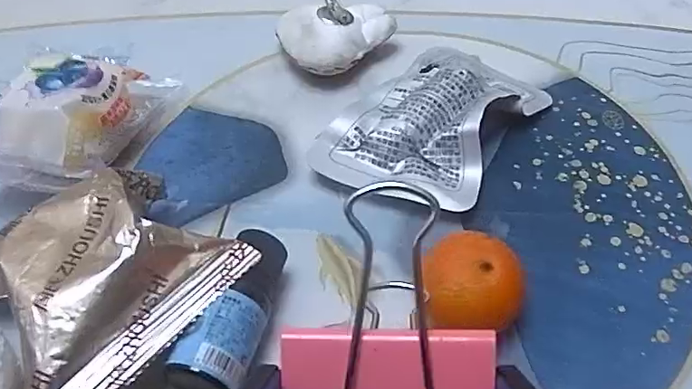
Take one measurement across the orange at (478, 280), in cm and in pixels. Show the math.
Real size ≈ 3.4 cm
Opposite edges: (422, 278), (525, 282)
Apparent size = sqrt((525 - 422)^2 + (282 - 278)^2) = 103 px
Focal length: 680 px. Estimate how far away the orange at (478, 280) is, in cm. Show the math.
Depth = focal length * real size / apparent size = 680 * 3.4 / 103 = 22.4 cm
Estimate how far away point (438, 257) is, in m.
0.223
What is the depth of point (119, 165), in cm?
29.0
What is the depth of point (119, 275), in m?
0.203
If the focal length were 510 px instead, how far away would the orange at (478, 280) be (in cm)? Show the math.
Depth = focal length * real size / apparent size = 510 * 3.4 / 103 = 16.8 cm
